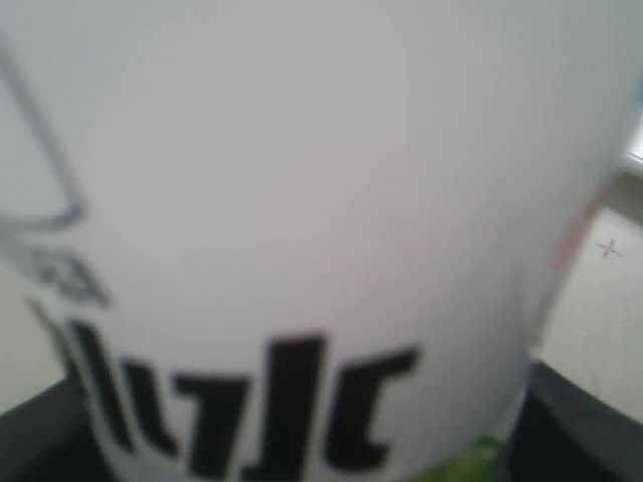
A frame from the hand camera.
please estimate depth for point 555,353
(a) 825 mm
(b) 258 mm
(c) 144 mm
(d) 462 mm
c
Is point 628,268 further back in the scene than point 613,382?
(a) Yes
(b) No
a
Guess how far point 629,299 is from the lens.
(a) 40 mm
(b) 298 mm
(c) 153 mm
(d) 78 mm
c
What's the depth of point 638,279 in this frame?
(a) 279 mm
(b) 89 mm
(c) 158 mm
c
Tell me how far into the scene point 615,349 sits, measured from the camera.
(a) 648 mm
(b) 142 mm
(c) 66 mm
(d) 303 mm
b
